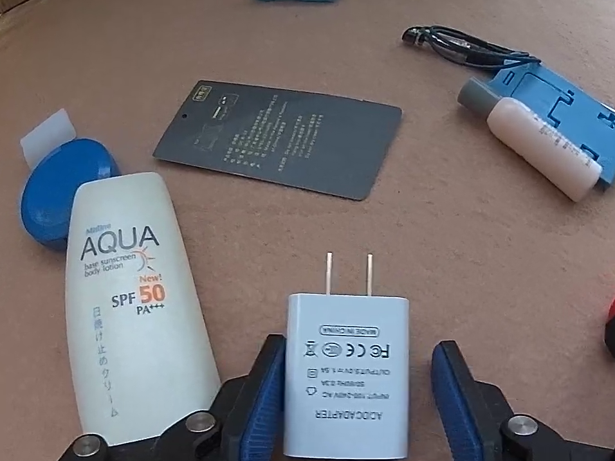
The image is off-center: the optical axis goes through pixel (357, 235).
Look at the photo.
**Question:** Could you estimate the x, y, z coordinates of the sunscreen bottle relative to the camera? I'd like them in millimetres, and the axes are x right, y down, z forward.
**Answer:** -67, 18, 99

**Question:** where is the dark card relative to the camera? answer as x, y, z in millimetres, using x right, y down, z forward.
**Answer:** -33, -43, 158

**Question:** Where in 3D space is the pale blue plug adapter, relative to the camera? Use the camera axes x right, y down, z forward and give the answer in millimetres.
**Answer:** -4, 36, 102

